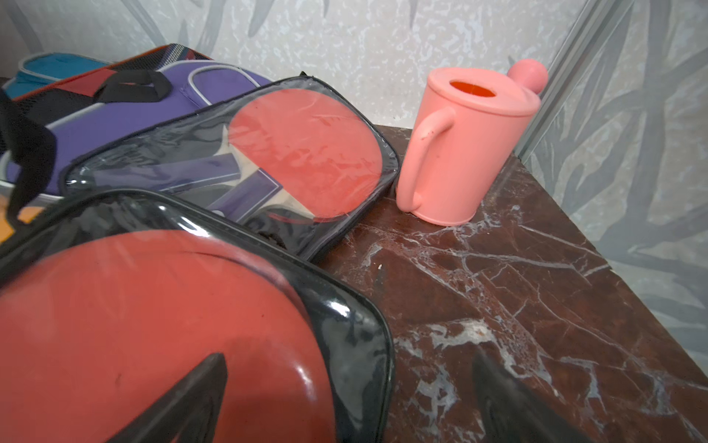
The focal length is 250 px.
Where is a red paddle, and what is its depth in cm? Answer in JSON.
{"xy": [311, 162], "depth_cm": 25.0}
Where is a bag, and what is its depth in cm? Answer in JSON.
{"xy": [173, 333], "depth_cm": 10.1}
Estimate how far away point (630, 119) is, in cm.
30.4
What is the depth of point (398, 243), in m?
0.245
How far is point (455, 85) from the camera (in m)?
0.226
